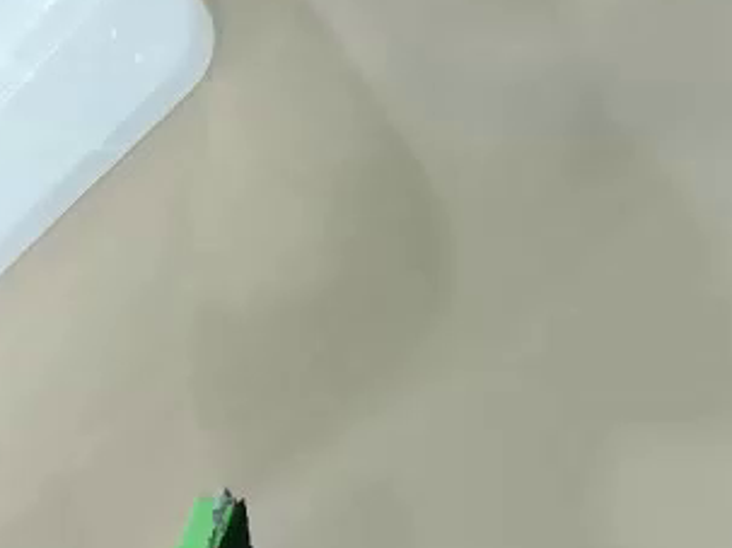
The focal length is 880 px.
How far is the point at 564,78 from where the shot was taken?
9.60 inches

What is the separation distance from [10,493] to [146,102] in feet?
0.460

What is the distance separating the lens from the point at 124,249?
10.84 inches

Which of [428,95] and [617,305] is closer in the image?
[617,305]

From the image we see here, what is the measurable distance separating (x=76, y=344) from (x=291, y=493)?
0.286 ft

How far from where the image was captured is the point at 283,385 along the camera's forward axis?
256 mm

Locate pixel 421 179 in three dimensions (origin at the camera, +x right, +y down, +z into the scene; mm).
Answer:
(16, -27, 252)

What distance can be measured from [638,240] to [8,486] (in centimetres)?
22.0

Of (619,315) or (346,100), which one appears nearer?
(619,315)

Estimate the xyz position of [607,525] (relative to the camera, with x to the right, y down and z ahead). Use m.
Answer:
(0.065, 0.069, 0.227)

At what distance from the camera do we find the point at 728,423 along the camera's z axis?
22.1 cm

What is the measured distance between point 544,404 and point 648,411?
0.094 ft

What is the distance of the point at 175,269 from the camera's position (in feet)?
0.885

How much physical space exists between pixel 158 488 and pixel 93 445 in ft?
0.089

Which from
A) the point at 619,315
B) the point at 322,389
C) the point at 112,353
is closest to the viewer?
the point at 619,315

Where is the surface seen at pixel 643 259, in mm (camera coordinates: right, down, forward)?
(76, -4, 232)

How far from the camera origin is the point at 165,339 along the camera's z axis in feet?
0.880

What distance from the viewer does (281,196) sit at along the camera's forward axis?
26.3 centimetres

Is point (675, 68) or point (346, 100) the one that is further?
point (346, 100)

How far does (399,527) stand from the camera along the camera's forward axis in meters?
0.242

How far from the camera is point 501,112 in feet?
0.813

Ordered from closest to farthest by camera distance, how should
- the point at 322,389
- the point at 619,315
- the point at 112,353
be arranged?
the point at 619,315
the point at 322,389
the point at 112,353

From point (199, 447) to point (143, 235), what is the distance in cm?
6.9
